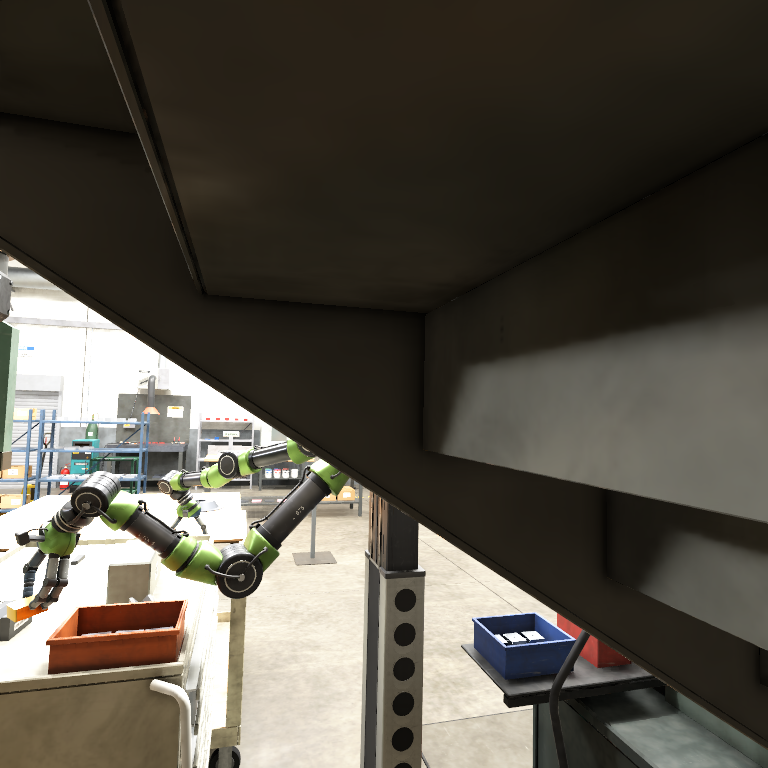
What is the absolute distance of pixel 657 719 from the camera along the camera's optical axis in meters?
1.388

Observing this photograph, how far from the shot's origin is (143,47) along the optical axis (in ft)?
0.613

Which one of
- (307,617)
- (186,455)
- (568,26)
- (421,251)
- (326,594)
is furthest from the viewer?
(186,455)

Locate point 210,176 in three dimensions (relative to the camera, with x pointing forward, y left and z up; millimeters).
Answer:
(288, 99, 119)

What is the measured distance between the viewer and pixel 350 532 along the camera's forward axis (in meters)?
6.822

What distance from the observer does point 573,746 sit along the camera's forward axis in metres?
1.499

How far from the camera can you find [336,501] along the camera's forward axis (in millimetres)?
7884

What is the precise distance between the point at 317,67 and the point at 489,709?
3.259 meters

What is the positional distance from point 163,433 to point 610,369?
1122.6 cm

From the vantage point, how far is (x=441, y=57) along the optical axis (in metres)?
0.188

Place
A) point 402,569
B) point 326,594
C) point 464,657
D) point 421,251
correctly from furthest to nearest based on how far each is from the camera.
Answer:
point 326,594 > point 464,657 > point 402,569 > point 421,251

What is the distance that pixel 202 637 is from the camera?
48.74 inches

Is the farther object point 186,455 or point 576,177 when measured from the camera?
point 186,455

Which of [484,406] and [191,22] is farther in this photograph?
[484,406]

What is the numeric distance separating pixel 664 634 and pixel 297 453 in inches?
46.56

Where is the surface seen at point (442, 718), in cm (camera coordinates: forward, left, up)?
(267.0, -31.0, -177.5)

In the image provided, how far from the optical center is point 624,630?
28.21 inches

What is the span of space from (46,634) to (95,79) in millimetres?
1163

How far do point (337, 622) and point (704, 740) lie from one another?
2.967 m

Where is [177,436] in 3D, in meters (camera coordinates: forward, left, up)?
(10.522, 4.316, -1.097)

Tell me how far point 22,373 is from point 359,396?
11618 mm

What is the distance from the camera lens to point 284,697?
2827 millimetres

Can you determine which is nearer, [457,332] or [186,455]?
[457,332]
